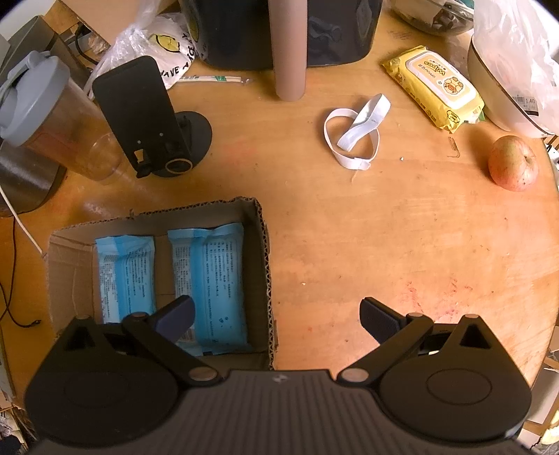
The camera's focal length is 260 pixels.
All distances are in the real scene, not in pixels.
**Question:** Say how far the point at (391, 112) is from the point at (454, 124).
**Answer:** 0.084 m

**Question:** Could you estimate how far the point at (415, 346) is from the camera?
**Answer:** 0.068 m

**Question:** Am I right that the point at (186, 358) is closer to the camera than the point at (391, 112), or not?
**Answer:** yes

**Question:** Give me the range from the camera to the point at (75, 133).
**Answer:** 0.181 m

